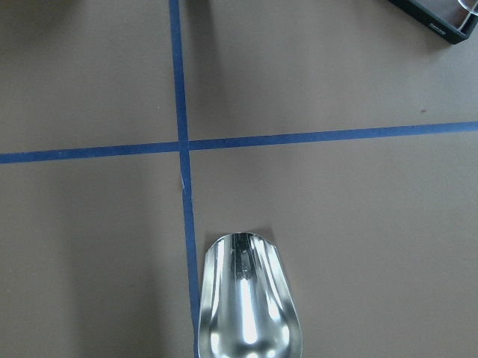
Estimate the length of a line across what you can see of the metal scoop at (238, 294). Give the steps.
Actual size ≈ 9.1 cm
Edge pixels: (200, 294), (290, 294)
Size in the image = 290 − 200 = 90 px
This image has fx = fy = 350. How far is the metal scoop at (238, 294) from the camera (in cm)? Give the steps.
Distance = focal length × actual size ÷ size in the image = 350 × 9.1 ÷ 90 = 35.4 cm
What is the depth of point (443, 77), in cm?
37.4
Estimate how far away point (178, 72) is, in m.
0.355
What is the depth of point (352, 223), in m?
0.367
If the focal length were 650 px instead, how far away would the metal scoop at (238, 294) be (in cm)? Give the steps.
Distance = focal length × actual size ÷ size in the image = 650 × 9.1 ÷ 90 = 65.7 cm
